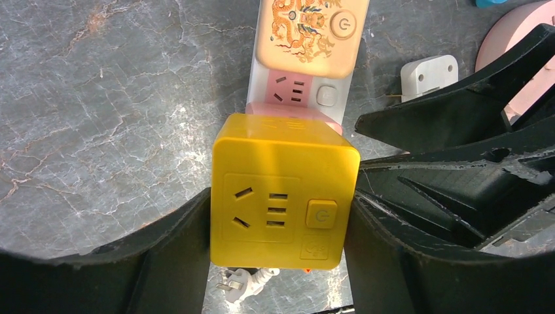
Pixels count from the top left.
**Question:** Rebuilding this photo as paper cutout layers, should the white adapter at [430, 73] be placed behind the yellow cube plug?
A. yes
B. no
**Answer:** A

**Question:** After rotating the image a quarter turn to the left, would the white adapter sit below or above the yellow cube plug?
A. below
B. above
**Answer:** B

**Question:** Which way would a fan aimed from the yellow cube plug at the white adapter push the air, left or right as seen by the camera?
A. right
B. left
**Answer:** A

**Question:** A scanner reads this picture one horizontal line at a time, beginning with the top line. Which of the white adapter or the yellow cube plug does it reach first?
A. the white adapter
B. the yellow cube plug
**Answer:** A

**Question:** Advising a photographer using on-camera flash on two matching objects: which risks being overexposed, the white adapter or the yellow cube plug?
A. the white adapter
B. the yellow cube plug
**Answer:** B

